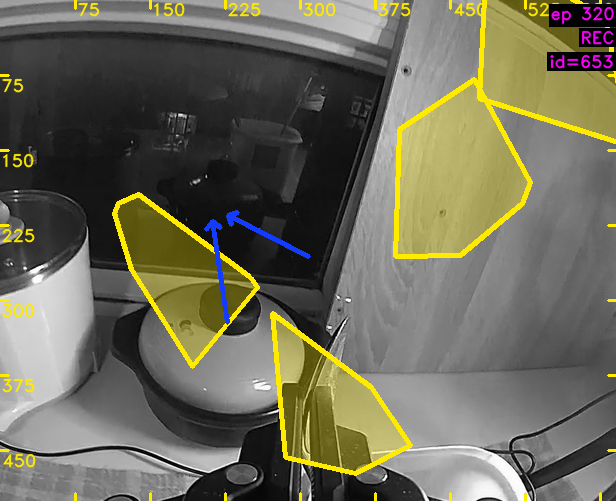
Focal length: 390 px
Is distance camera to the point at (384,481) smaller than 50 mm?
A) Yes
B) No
B

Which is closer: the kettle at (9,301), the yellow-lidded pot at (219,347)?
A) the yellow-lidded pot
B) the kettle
B

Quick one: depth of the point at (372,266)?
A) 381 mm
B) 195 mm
A

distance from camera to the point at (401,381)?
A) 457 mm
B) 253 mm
A

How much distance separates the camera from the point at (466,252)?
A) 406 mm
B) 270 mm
A

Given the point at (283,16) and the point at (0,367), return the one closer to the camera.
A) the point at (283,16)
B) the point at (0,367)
B

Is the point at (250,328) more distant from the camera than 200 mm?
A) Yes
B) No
A

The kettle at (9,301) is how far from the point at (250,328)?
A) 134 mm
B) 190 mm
B

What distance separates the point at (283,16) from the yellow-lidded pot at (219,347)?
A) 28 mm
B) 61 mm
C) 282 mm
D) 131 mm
C

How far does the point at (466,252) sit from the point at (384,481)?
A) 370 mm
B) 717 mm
A

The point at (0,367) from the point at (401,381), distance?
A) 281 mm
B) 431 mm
B

